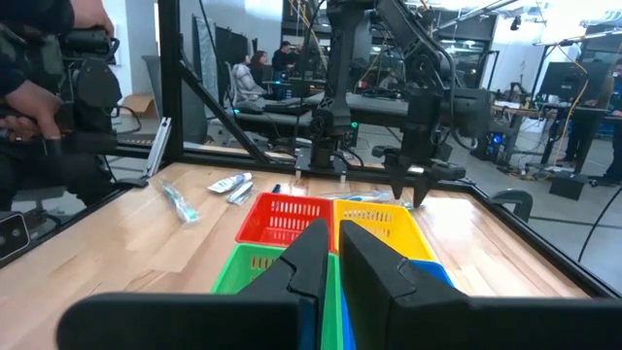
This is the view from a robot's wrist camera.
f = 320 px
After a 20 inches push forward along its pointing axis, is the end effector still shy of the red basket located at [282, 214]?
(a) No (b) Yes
(a) No
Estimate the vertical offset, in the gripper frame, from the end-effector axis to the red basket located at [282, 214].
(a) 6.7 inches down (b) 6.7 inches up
(a) 6.7 inches down
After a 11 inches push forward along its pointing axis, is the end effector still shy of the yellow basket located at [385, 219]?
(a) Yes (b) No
(a) Yes
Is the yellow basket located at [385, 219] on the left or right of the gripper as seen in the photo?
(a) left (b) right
(b) right
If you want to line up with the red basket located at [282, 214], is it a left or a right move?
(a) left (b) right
(a) left
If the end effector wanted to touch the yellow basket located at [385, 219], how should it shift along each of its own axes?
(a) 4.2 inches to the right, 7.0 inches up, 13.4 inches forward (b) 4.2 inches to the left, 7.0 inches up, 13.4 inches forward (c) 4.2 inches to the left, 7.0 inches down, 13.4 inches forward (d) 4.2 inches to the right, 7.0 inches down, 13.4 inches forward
(d) 4.2 inches to the right, 7.0 inches down, 13.4 inches forward
